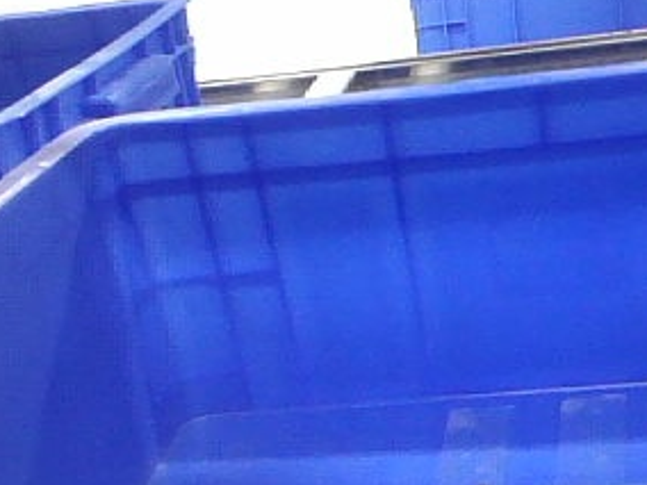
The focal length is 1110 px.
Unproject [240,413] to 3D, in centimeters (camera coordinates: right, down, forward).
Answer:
(-4.1, 8.6, 56.5)

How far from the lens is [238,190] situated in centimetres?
52.1

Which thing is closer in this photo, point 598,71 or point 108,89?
point 598,71

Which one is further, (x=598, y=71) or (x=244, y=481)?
(x=244, y=481)

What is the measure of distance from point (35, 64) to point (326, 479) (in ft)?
1.59

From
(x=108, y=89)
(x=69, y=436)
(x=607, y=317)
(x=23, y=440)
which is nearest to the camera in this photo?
(x=23, y=440)

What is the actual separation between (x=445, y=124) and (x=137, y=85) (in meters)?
0.28

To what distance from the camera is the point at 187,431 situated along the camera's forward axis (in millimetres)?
562

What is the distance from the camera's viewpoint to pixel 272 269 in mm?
532

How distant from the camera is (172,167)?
1.719 ft

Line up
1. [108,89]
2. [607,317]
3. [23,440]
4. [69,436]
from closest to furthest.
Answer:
[23,440] → [69,436] → [607,317] → [108,89]

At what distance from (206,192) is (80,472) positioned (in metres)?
0.14

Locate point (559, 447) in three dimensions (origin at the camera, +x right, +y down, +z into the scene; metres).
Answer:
(0.105, 0.091, 0.486)

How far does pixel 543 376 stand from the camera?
52.4 cm

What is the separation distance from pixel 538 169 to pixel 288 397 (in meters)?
0.17

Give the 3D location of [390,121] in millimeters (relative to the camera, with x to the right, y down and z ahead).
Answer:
(30, -53, 492)

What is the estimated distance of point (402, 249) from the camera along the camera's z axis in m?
0.51

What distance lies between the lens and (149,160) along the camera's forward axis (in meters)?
0.53

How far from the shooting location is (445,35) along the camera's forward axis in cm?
144.0

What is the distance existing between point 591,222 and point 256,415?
195 mm

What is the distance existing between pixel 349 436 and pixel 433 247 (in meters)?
0.10

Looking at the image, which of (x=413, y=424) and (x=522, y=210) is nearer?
(x=522, y=210)

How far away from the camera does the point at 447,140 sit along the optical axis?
1.606 ft
